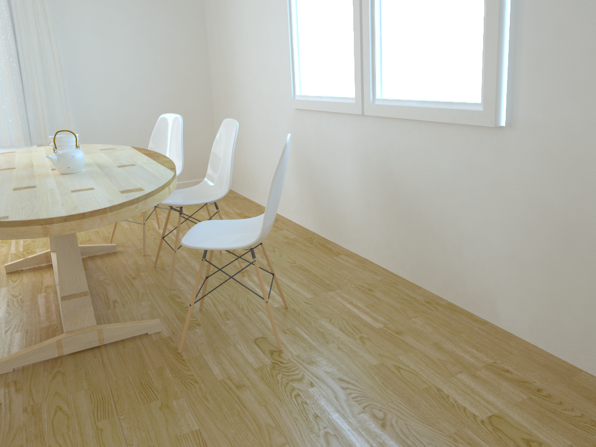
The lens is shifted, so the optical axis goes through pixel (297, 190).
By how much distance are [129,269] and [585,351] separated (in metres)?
2.50

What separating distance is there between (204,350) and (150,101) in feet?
11.3

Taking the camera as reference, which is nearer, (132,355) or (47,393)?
(47,393)

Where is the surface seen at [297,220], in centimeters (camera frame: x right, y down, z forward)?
(0, 23, 400)

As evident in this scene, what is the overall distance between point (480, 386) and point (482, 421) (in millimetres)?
199

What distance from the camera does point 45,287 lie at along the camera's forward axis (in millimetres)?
3018

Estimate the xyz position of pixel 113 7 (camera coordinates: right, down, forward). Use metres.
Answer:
(-1.72, -1.70, 4.79)

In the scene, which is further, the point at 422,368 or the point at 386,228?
the point at 386,228

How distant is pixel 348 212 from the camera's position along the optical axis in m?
3.31

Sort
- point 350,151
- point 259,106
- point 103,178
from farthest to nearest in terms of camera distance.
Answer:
1. point 259,106
2. point 350,151
3. point 103,178

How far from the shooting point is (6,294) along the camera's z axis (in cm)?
294

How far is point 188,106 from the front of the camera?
528cm

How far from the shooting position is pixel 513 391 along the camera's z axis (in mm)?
1858

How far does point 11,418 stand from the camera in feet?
6.07

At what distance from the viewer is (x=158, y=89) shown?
512 cm

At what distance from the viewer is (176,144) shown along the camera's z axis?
3715 mm

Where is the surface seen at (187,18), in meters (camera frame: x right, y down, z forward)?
(-1.10, -1.71, 5.12)

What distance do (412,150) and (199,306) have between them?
137cm

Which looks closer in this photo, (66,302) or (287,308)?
(66,302)

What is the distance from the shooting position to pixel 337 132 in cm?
329

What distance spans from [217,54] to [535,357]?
398 cm

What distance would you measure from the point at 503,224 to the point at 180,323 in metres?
1.56

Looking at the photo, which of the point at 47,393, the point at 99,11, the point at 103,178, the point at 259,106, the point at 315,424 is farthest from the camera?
the point at 99,11
